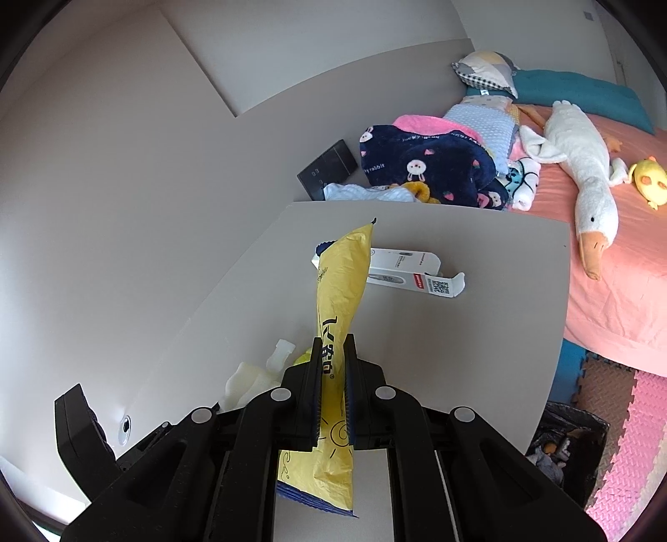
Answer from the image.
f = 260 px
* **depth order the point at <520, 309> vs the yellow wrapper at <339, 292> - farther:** point at <520, 309>
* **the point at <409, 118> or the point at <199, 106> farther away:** point at <409, 118>
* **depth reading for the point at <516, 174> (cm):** 53.1
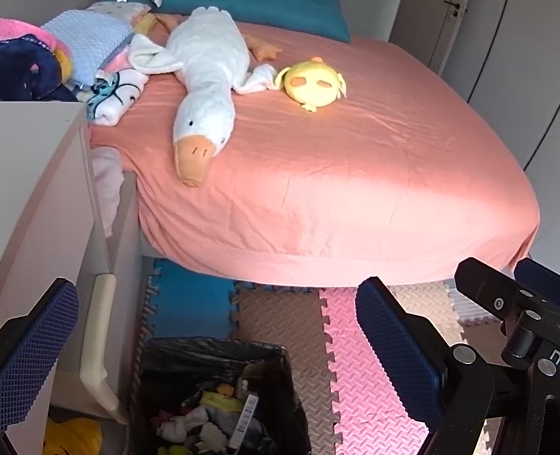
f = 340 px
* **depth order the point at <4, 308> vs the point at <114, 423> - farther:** point at <114, 423>
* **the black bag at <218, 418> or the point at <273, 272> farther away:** point at <273, 272>
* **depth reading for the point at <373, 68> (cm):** 146.5
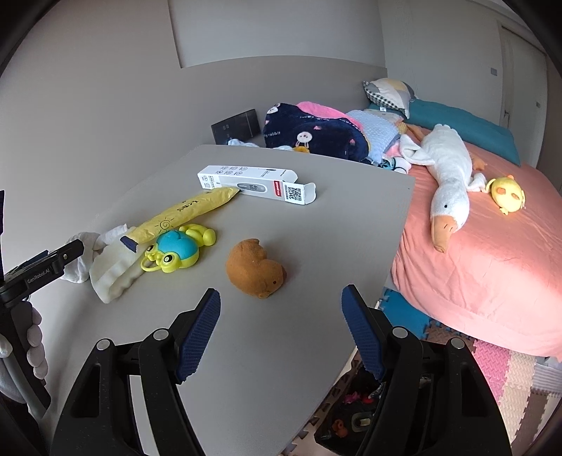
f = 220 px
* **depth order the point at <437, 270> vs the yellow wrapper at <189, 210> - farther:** point at <437, 270>
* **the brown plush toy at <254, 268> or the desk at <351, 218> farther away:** desk
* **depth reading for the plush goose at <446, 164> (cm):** 62.3
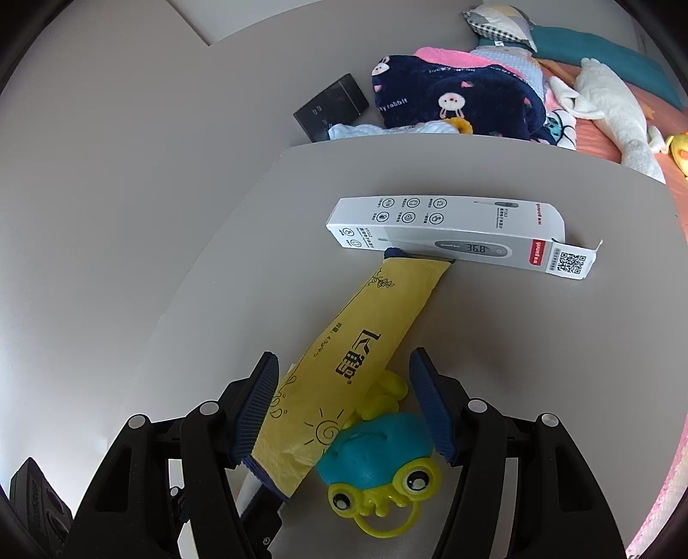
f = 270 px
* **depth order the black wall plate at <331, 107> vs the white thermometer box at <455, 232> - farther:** black wall plate
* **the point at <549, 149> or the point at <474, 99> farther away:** point at <474, 99>
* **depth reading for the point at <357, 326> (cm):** 12.2
